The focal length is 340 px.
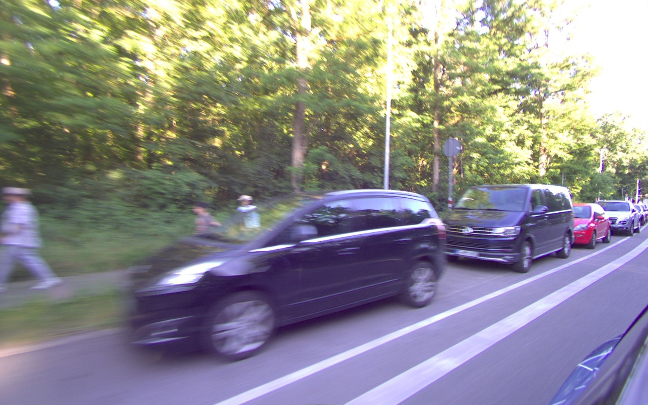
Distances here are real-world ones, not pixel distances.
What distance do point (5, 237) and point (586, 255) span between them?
12847 mm

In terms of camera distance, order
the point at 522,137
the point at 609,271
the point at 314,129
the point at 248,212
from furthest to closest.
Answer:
the point at 522,137, the point at 314,129, the point at 609,271, the point at 248,212

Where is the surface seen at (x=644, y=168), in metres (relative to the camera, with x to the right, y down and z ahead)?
(59.40, -5.33, 61.25)

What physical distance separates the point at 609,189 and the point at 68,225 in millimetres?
59948

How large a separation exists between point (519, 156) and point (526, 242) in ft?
81.2

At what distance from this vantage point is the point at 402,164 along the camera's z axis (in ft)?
55.5

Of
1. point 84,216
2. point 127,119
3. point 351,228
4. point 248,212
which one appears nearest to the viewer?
point 351,228

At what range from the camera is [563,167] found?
30.0 metres

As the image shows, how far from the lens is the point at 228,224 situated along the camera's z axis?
426 cm

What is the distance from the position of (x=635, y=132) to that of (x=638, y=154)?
191 inches

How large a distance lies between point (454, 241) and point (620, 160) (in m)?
82.1

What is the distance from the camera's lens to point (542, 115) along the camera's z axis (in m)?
30.4

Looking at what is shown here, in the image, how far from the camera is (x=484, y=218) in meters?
7.30

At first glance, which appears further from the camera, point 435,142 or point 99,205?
point 435,142

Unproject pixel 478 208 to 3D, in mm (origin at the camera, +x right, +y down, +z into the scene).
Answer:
(3726, 231, 7888)

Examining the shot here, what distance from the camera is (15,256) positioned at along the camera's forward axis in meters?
5.60

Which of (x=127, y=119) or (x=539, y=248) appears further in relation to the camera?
(x=127, y=119)

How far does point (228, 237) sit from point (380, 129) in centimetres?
1151

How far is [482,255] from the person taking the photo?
7115 mm

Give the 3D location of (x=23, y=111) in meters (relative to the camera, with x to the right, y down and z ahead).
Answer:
(-7.20, -2.04, 8.15)

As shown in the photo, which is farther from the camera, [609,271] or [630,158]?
[630,158]

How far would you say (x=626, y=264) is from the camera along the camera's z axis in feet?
26.2

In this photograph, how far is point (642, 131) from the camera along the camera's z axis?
61.4 m
